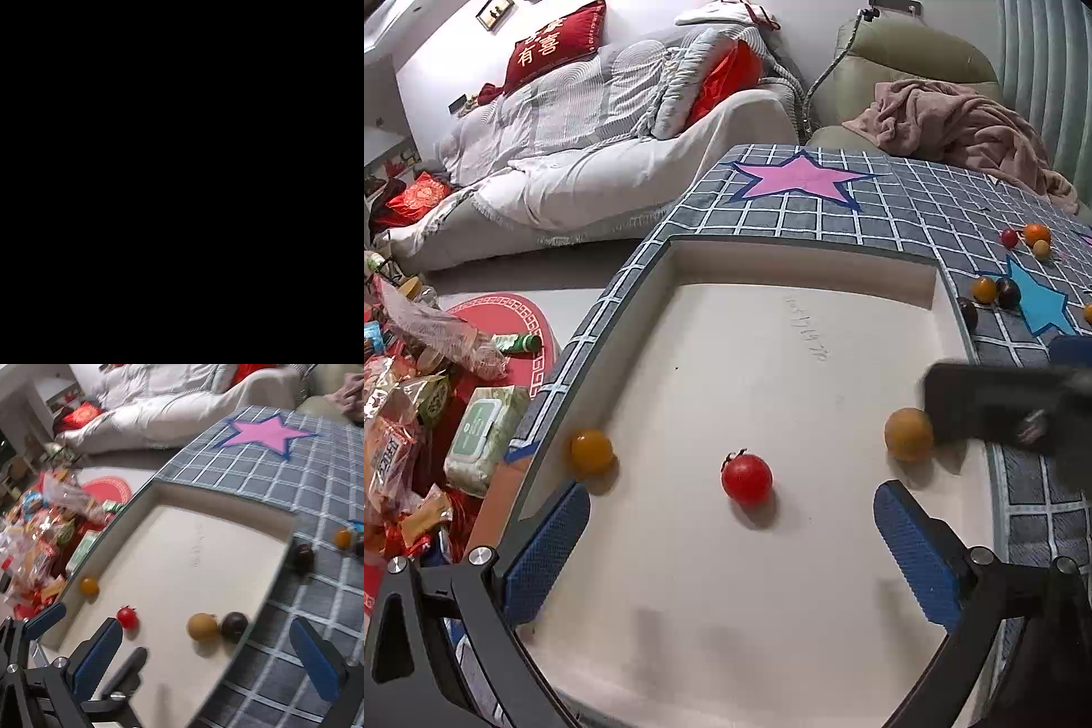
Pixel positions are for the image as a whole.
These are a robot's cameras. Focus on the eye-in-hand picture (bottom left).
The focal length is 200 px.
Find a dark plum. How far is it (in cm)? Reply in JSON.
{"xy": [234, 627], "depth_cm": 15.3}
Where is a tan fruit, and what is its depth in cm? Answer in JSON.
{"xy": [202, 627], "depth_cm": 15.8}
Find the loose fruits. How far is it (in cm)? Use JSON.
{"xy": [344, 538], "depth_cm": 17.4}
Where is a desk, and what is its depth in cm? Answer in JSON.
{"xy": [323, 606], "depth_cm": 16.2}
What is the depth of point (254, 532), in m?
0.218
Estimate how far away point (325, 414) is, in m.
0.468
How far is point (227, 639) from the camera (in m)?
0.157
